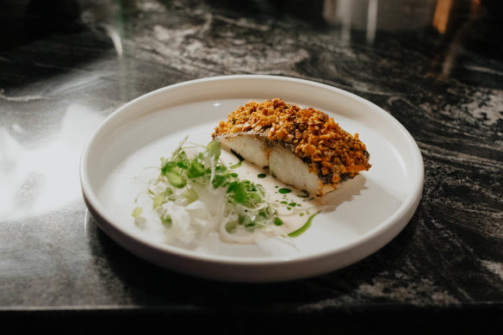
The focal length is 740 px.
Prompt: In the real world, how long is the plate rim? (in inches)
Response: 9.4in

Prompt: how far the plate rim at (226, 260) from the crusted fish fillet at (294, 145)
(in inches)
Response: 5.5in

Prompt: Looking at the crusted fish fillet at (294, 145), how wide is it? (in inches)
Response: 2.4in

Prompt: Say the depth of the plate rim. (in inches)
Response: 19.1in

